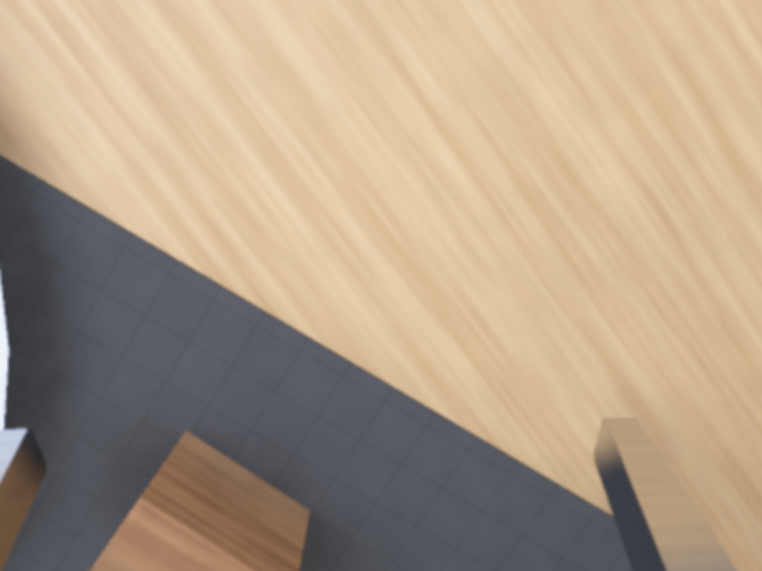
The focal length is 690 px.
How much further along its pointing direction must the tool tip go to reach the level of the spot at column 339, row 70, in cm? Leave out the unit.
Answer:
5.3
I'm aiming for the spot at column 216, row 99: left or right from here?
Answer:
left
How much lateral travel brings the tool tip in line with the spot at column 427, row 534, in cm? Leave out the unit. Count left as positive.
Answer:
-2.4
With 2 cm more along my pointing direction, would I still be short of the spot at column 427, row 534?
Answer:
no
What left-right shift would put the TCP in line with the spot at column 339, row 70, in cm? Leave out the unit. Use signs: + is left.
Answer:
-0.4
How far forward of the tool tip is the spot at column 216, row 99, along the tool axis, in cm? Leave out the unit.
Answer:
5.1
